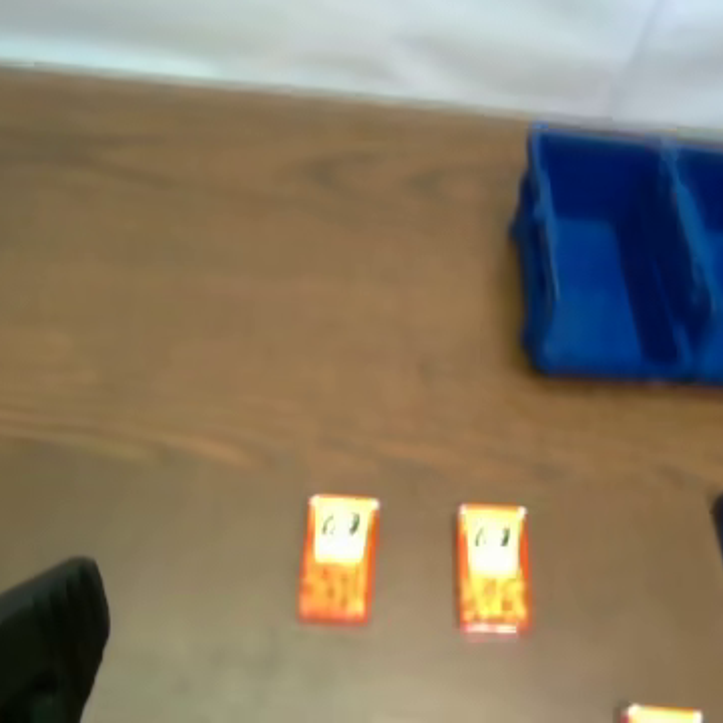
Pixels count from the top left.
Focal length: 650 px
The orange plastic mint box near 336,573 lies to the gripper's left.
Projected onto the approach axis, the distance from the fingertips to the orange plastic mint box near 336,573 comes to 7.3 inches.
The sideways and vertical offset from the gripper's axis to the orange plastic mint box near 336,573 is 1.9 inches left and 7.0 inches down.
